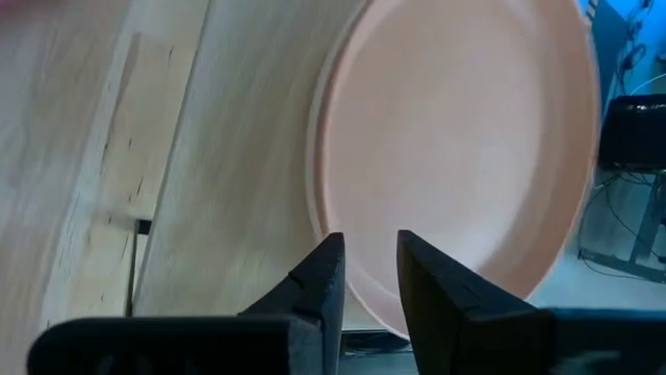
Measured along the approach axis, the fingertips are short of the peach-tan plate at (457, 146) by 0.086 meters.
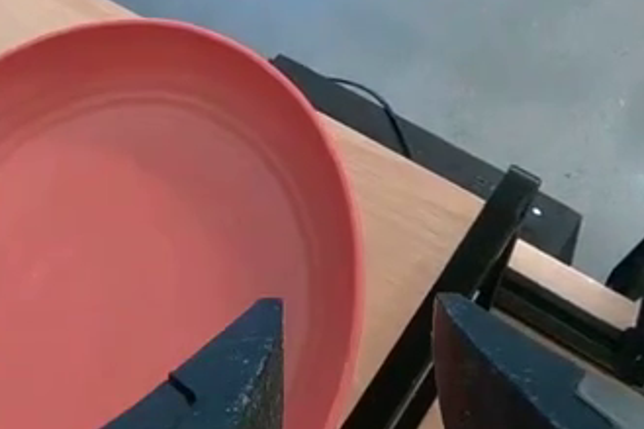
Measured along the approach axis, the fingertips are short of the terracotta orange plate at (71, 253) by 0.109 meters.
